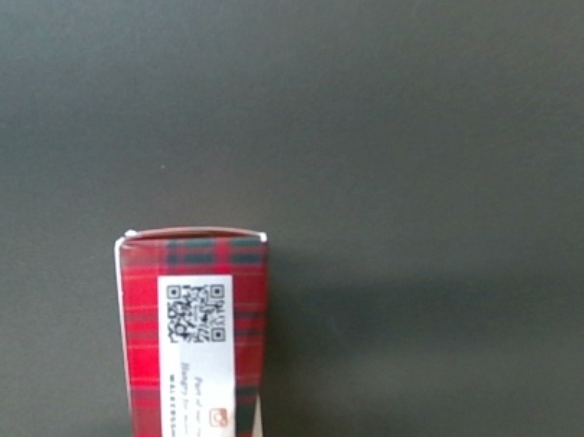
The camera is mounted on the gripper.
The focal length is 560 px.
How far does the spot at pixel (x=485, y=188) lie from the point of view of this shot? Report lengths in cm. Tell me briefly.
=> Looking through the camera, the spot at pixel (x=485, y=188) is about 26.6 cm away.
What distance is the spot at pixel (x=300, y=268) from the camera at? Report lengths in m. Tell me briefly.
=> The spot at pixel (x=300, y=268) has a depth from the camera of 0.253 m.
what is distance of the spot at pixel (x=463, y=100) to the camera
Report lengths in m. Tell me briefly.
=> From the lens, the spot at pixel (x=463, y=100) is about 0.268 m away.
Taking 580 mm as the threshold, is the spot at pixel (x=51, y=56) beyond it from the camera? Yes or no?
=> no
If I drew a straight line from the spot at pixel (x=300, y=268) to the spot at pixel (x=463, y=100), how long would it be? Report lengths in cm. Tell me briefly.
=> The spot at pixel (x=300, y=268) and the spot at pixel (x=463, y=100) are 10.6 cm apart.
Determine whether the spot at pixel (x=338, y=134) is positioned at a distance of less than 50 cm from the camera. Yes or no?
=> yes
